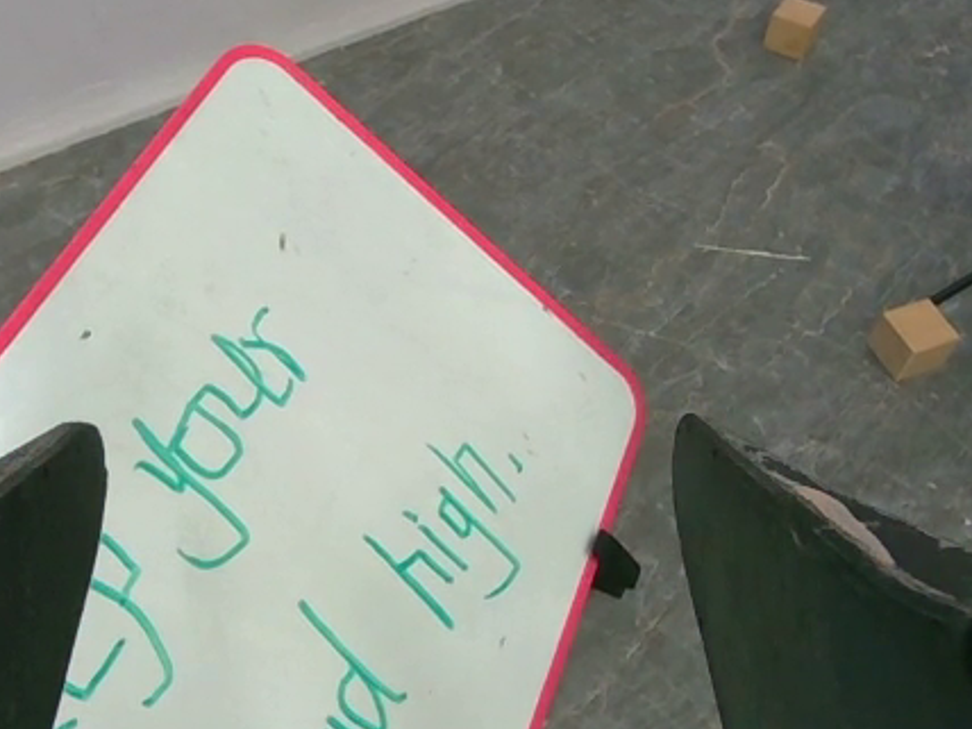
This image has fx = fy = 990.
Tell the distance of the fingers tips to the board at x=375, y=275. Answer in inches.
11.6 inches
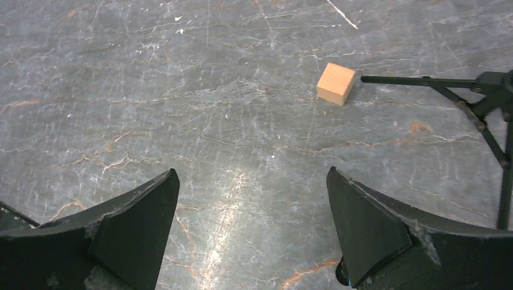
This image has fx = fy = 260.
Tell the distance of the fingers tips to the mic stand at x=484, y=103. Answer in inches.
8.5 inches
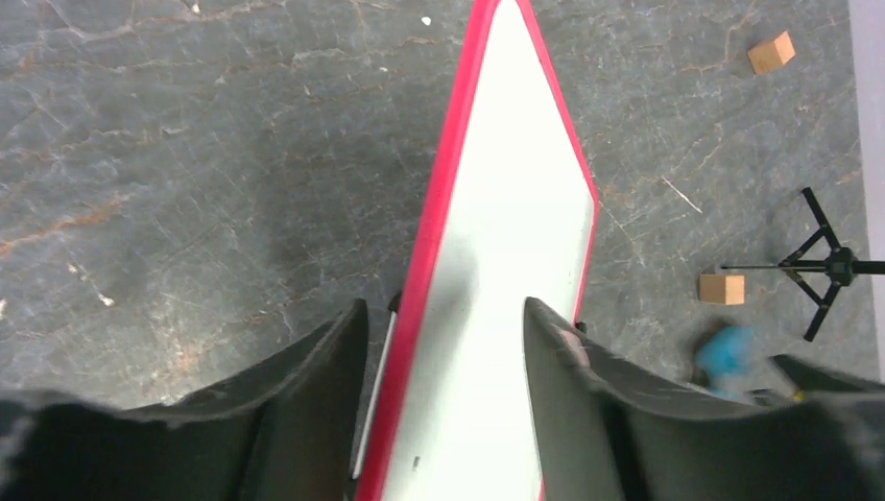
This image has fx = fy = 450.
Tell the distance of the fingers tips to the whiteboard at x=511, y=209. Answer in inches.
2.1 inches
